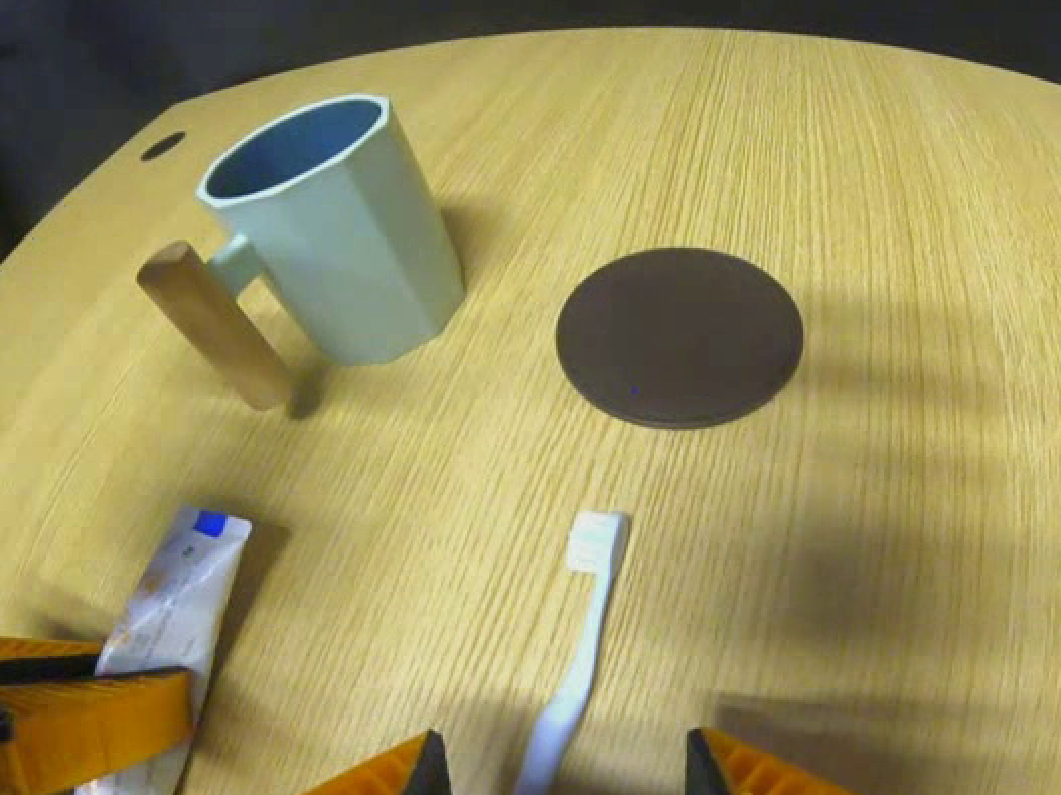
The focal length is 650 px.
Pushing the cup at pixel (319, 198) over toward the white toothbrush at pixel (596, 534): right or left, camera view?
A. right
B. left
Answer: A.
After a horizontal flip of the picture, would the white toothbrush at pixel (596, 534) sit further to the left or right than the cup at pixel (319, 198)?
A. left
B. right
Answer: A.
